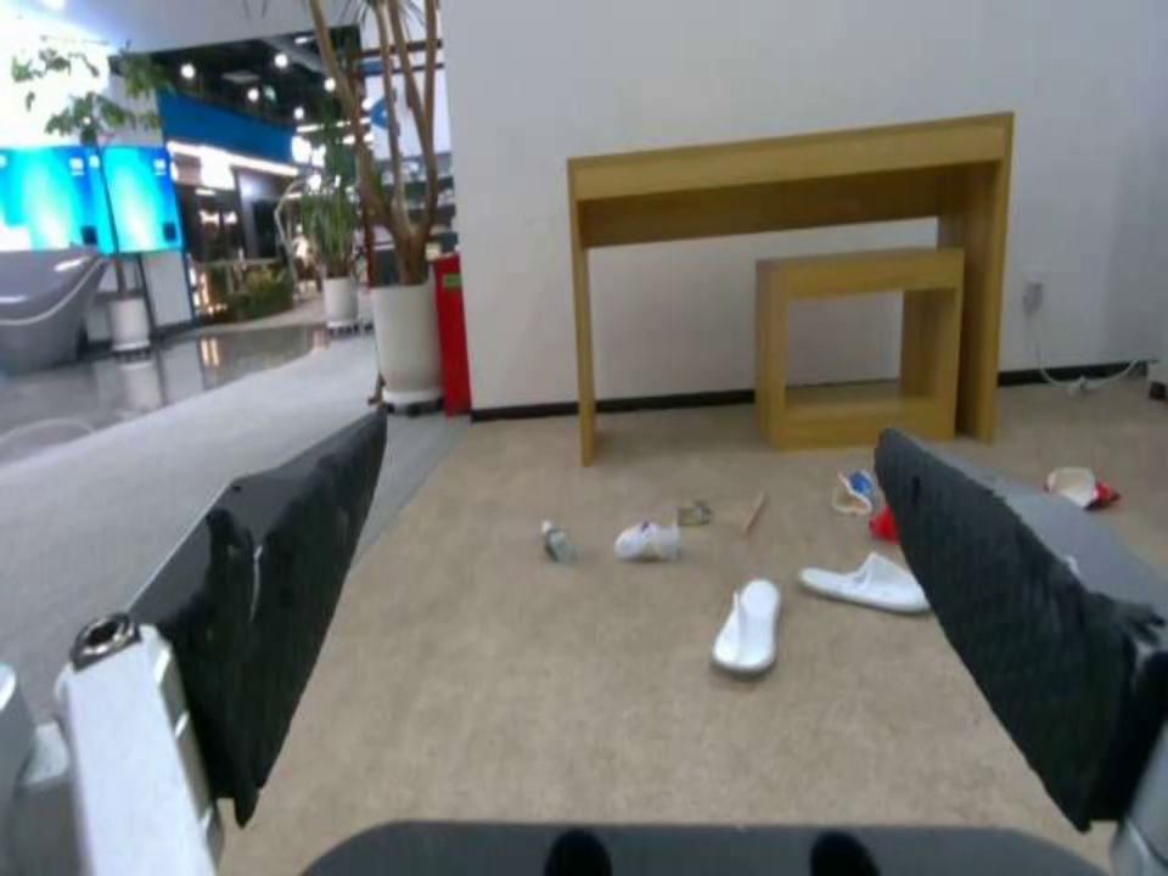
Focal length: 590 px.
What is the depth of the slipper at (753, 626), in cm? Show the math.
True size ≈ 9.2 cm
Edge pixels: (724, 624), (775, 629)
Size in the image = √((775 − 724)² + (629 − 624)²) = 51 px
Depth = focal length × true size ÷ size in the image = 590 × 9.2 ÷ 51 = 106.4 cm
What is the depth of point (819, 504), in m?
1.581
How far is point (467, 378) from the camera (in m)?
2.718
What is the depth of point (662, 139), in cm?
237.7
